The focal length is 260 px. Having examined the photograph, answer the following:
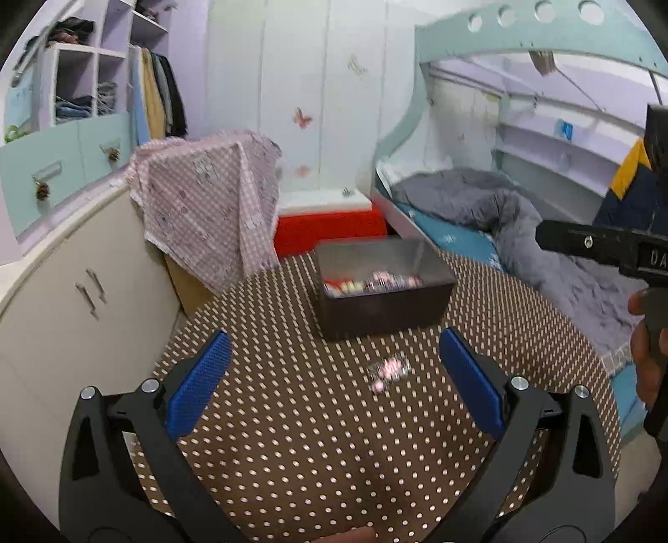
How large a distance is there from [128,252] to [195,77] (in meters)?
1.10

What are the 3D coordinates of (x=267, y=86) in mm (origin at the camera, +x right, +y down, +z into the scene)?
(-415, -1046, 1276)

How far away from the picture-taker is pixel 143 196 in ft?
2.50

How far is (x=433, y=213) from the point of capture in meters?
1.26

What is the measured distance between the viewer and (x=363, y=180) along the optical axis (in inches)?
68.86

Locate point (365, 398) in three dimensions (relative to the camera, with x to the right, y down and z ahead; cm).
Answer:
(2.7, 12.5, 20.6)

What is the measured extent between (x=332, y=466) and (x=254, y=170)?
99.7 cm

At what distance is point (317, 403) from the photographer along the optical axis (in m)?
0.20

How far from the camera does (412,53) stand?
1292 mm

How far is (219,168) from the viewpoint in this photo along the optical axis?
0.83 m

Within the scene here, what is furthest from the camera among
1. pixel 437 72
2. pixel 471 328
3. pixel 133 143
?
pixel 437 72

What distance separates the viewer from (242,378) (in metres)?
0.22

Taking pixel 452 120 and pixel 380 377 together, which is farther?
pixel 452 120

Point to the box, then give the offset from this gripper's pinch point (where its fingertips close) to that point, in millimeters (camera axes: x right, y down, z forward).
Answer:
(384, 288), offset (46, -7, 105)

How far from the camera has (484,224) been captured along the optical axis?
44.17 inches

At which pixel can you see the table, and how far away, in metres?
(292, 451), 0.162 metres

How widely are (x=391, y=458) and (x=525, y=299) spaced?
31.1 centimetres

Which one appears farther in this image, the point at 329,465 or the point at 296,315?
the point at 296,315

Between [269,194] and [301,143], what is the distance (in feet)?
1.54
